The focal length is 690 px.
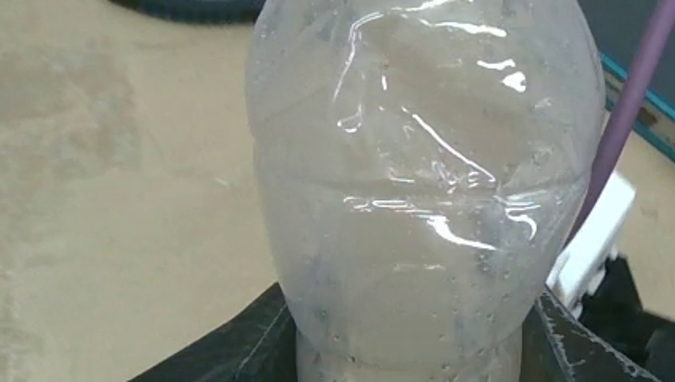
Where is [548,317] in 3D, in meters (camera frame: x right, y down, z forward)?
(0.034, 0.020, 0.106)

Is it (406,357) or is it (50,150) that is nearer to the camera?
(406,357)

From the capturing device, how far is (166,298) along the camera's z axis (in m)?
0.392

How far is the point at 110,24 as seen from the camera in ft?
1.408

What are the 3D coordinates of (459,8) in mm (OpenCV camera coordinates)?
(17, -25, 92)

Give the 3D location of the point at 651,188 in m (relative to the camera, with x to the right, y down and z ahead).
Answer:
(0.218, -0.001, 0.448)

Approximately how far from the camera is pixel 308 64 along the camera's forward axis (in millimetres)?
95

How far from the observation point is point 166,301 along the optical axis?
39.2cm

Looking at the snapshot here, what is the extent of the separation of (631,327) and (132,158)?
0.282 metres

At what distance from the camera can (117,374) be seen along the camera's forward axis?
14.96 inches

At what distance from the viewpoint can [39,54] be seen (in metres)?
0.419

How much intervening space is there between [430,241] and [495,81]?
0.077 ft

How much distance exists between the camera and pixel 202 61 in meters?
0.431

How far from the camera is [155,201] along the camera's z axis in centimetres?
40.6

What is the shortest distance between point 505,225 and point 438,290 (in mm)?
13

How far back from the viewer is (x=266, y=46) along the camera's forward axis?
0.102m

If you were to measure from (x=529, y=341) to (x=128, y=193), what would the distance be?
334 mm

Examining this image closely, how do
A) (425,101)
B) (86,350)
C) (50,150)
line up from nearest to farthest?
(425,101), (86,350), (50,150)

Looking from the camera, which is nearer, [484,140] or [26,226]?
[484,140]

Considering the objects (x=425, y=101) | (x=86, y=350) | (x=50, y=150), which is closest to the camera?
(x=425, y=101)

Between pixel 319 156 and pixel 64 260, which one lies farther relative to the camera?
pixel 64 260

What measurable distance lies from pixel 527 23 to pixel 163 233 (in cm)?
33.4

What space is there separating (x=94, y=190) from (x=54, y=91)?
0.204 ft
